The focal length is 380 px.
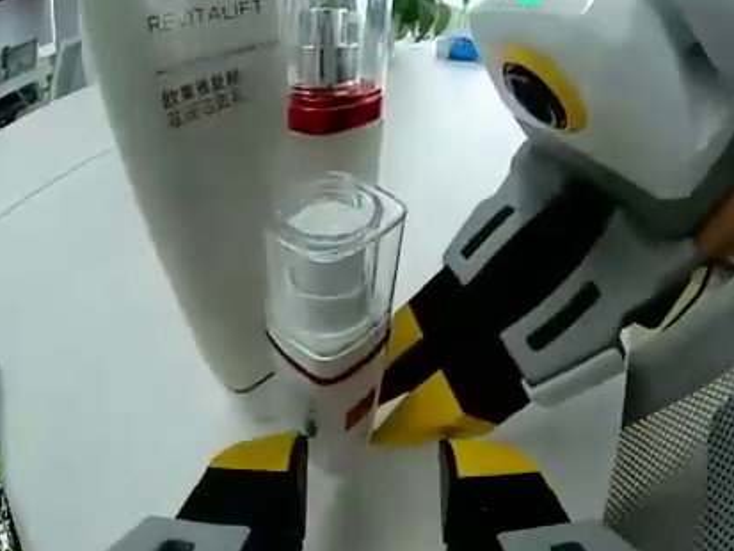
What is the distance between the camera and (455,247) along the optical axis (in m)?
0.149

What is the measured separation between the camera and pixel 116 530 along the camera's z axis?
110 millimetres

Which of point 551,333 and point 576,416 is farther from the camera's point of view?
point 576,416

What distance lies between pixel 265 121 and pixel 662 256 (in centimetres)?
11.7

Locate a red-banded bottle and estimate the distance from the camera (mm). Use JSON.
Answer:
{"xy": [335, 68], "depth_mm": 109}

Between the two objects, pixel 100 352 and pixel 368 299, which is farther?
pixel 100 352

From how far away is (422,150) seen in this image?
0.405 meters

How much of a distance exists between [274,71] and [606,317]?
11.4 cm

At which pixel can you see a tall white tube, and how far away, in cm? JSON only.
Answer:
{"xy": [198, 111], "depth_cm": 7.4}

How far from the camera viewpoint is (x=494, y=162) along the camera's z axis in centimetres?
40.3

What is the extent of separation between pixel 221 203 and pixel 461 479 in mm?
93

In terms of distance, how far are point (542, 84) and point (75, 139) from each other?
2.035 feet

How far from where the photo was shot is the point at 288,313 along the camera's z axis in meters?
0.089

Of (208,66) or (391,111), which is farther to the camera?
(391,111)

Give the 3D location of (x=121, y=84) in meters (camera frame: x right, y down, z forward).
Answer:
(-0.051, -0.039, 0.058)

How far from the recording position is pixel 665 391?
17.1cm

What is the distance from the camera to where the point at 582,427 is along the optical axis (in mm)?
167

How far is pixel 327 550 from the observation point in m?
0.123

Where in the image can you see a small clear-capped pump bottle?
[326,310]

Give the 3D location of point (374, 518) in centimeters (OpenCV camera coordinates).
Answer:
(0.2, 10.2, 13.5)
